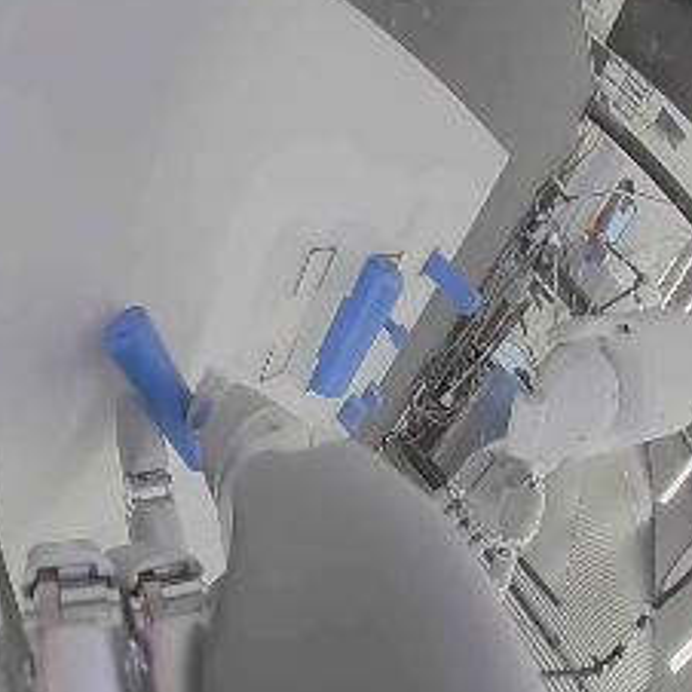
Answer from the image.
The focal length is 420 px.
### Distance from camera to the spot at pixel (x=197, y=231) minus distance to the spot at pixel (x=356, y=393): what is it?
-24.0 centimeters.

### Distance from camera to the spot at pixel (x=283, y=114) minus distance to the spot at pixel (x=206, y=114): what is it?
2.3 centimeters.

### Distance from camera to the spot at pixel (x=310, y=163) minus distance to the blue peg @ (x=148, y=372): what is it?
3.6 centimeters.

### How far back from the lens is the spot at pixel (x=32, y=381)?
9.0 centimeters.

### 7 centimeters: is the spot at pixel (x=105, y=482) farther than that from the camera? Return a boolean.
True

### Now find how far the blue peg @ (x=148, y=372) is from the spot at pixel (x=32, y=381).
3.4 centimeters.

